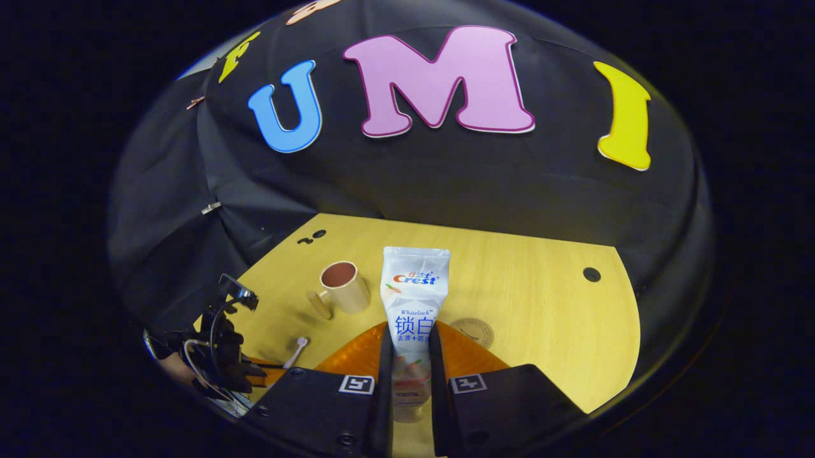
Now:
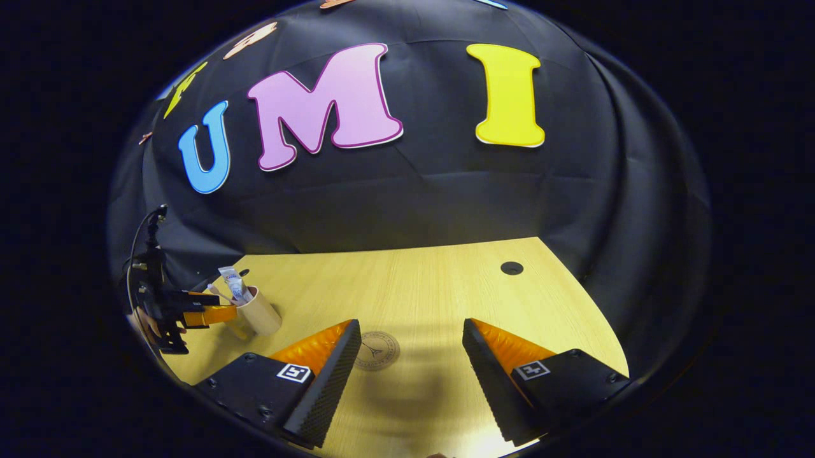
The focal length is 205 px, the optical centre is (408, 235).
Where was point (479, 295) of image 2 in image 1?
[563, 296]
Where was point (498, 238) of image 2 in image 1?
[582, 241]
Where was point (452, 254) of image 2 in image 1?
[542, 249]
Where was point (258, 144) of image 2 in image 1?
[361, 108]
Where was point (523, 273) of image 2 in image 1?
[600, 281]
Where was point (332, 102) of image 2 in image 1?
[459, 78]
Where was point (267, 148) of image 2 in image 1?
[374, 113]
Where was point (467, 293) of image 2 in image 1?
[554, 292]
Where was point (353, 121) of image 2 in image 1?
[482, 104]
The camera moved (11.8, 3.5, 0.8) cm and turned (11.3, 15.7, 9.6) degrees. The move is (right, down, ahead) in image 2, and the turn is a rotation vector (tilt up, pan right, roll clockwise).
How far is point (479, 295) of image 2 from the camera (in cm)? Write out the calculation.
In image 1: (563, 296)
Lens distortion: too large to triangulate
Depth ≈ 36.9 cm
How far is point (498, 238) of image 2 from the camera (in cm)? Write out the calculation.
In image 1: (582, 241)
Lens distortion: too large to triangulate
Depth ≈ 54.5 cm
